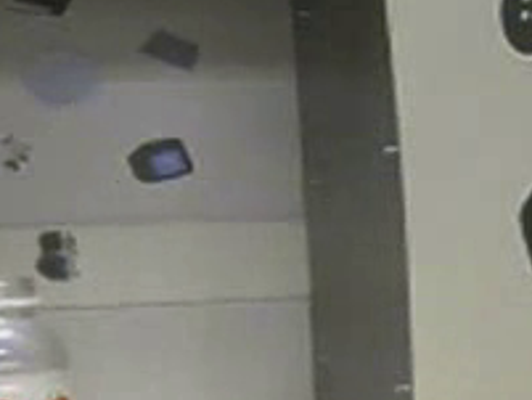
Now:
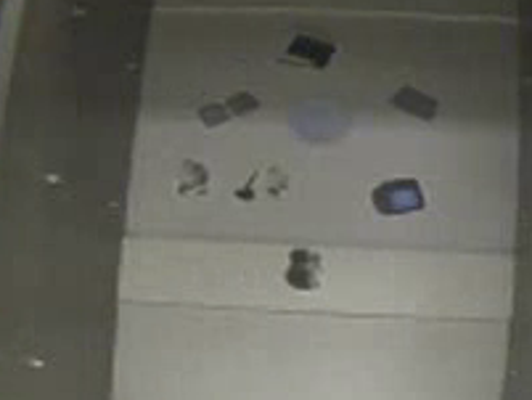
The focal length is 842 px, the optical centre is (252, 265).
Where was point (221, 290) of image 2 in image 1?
out of view
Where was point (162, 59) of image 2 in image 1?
out of view
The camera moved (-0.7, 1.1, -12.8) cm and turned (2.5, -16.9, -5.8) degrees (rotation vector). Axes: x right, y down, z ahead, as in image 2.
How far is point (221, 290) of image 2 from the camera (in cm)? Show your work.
Same point in image 1: out of view, so can't triangulate
Depth ≈ 81.6 cm
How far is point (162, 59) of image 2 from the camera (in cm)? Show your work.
Same point in image 1: out of view, so can't triangulate
Depth ≈ 83.6 cm
